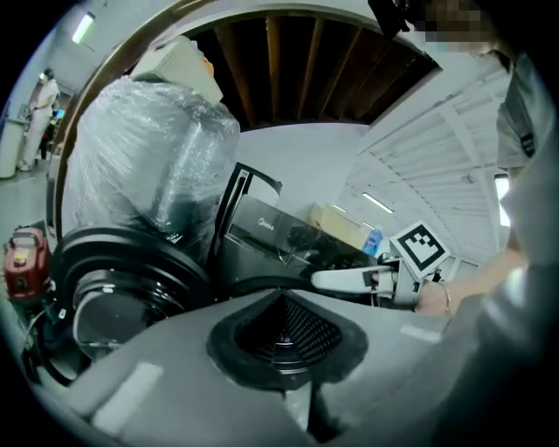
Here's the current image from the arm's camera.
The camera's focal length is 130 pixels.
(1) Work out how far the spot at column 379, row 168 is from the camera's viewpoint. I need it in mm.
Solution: about 2078 mm
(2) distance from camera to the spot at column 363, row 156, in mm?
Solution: about 2002 mm
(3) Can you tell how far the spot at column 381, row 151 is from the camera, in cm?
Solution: about 166.5 cm
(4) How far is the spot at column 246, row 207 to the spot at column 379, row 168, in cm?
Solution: about 283.7 cm
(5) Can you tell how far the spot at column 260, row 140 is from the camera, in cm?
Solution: about 132.5 cm
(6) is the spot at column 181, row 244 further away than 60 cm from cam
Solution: no
